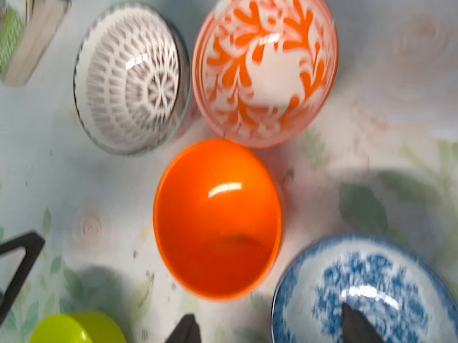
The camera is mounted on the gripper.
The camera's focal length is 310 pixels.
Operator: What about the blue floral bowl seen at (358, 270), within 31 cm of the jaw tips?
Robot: Yes.
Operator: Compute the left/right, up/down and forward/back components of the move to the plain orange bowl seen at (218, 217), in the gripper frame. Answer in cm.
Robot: 4.2 left, then 8.5 down, then 15.6 forward
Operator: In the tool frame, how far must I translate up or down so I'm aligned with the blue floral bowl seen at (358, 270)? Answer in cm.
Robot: 9.0 down
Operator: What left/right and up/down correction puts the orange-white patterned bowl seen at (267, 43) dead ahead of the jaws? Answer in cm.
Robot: 0.0 right, then 4.4 up
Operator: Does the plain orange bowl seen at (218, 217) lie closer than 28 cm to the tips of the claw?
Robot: Yes.
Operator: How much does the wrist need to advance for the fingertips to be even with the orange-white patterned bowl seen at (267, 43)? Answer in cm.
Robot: 21.0
